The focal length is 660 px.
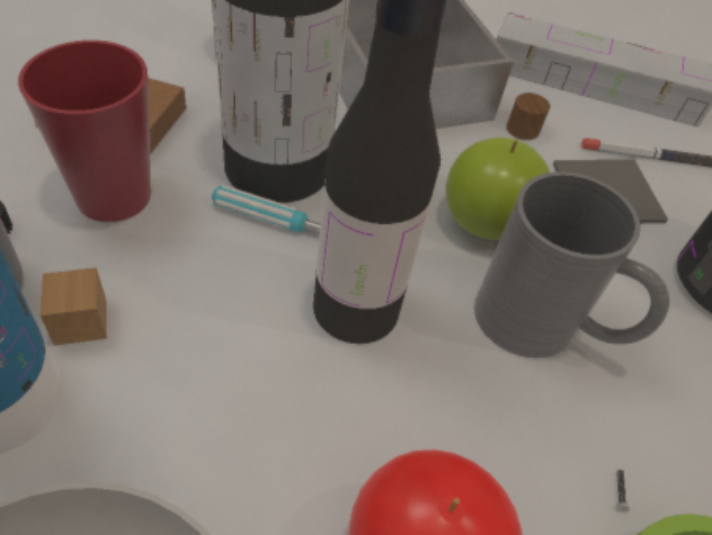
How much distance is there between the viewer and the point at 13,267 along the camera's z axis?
0.418m

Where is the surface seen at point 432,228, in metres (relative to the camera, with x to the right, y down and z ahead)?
(0.058, -0.030, 0.515)

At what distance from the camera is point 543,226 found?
1.468ft

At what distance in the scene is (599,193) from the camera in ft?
1.360

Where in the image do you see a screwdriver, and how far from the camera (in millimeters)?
(262, 209), 489 millimeters

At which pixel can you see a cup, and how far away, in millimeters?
(98, 137), 413 millimeters

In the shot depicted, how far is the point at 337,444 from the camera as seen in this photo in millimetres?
390

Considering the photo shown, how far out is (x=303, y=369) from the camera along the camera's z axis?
421mm

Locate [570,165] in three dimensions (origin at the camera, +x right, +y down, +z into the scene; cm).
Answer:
(17.9, -8.5, 57.3)

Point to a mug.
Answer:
(557, 281)

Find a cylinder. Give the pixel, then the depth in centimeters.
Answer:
(527,116), 57.8 centimeters

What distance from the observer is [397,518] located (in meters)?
0.294

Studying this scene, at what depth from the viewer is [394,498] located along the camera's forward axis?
30.1 cm

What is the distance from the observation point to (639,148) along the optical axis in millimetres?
590
